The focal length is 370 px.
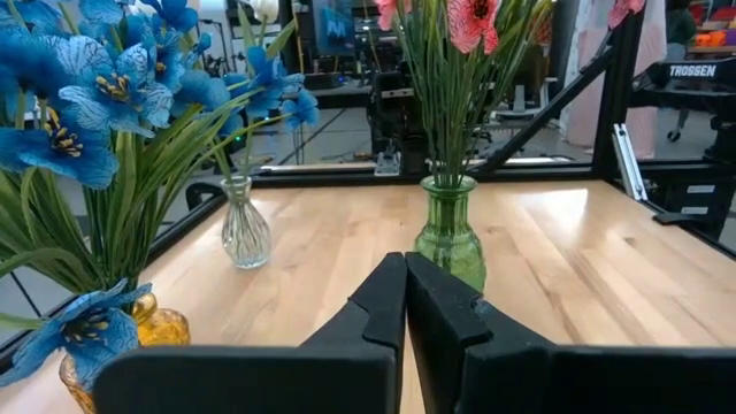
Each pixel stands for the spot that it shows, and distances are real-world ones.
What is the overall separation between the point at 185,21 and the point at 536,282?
0.409 metres

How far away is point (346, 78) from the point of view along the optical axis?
60.84 inches

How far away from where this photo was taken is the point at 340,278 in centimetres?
44.9

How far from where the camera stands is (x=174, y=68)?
198mm

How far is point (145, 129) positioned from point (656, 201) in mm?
883

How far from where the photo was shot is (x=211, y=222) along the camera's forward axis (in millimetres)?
632

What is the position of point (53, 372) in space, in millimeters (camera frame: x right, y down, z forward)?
(-282, 143, 327)

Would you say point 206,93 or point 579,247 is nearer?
point 206,93

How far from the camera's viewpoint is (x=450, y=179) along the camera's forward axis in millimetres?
315

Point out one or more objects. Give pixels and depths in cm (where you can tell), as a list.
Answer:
- small clear vase (245, 223)
- green vase (450, 239): 33.8 cm

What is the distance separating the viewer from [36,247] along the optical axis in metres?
0.175

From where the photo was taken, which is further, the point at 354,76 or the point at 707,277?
the point at 354,76

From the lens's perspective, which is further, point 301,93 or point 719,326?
point 719,326

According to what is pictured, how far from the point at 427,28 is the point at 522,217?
408 mm

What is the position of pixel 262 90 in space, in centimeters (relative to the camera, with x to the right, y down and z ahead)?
(-7.7, -8.5, 26.3)

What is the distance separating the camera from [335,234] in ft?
1.859

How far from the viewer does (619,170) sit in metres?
0.694

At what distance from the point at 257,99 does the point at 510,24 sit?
0.643 ft
